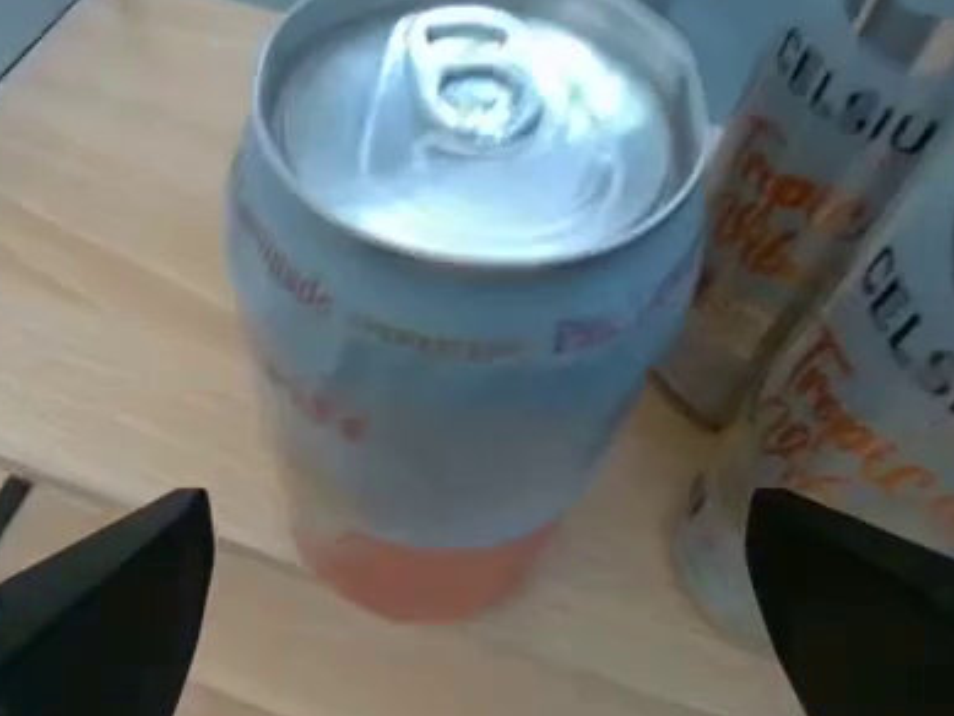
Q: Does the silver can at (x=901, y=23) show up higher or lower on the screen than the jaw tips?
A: higher
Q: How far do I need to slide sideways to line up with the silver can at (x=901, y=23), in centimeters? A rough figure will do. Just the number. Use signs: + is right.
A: 6
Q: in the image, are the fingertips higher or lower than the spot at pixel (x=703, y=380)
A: lower
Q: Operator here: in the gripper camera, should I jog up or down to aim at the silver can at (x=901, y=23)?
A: up
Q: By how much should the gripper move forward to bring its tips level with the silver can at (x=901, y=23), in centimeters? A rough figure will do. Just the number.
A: 4
